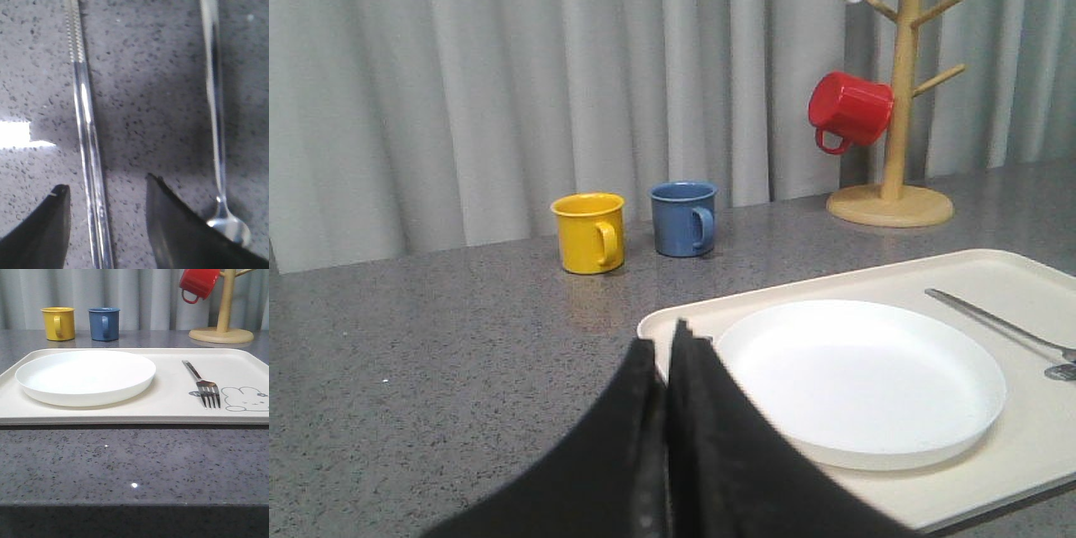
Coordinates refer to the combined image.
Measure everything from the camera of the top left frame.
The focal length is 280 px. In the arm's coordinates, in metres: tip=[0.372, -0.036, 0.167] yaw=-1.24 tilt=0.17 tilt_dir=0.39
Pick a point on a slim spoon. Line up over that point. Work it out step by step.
Slim spoon: pixel (218, 128)
Where the gripper would land: (111, 165)
Offset right in the picture ≈ 0.062 m
Offset up in the picture ≈ 0.022 m
Picture right, in the arm's axes = (cos(yaw), sin(yaw)) = (cos(-1.24), sin(-1.24)) = (0.325, -0.946)
Picture up, in the arm's axes = (-sin(yaw), cos(yaw)) = (0.946, 0.325)
Move = offset right * picture right + offset up * picture up = 0.062 * (0.325, -0.946) + 0.022 * (0.946, 0.325) = (0.041, -0.052) m
Target = tip + move = (0.372, -0.036) + (0.041, -0.052) = (0.413, -0.088) m
Length of the move = sqrt(0.041^2 + (-0.052)^2) = 0.066 m
Lined up already (within 0.02 m)? 0.066 >= 0.02, so no
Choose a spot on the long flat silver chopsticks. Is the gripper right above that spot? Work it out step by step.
Long flat silver chopsticks: pixel (86, 140)
Where the gripper would land: (111, 165)
Offset right in the picture ≈ -0.014 m
Offset up in the picture ≈ 0.017 m
Picture right, in the arm's axes = (cos(yaw), sin(yaw)) = (cos(-1.24), sin(-1.24)) = (0.325, -0.946)
Picture up, in the arm's axes = (-sin(yaw), cos(yaw)) = (0.946, 0.325)
Move = offset right * picture right + offset up * picture up = -0.014 * (0.325, -0.946) + 0.017 * (0.946, 0.325) = (0.012, 0.019) m
Target = tip + move = (0.372, -0.036) + (0.012, 0.019) = (0.384, -0.017) m
Length of the move = sqrt(0.012^2 + 0.019^2) = 0.022 m
Lined up (within 0.02 m)? 0.022 >= 0.02, so no
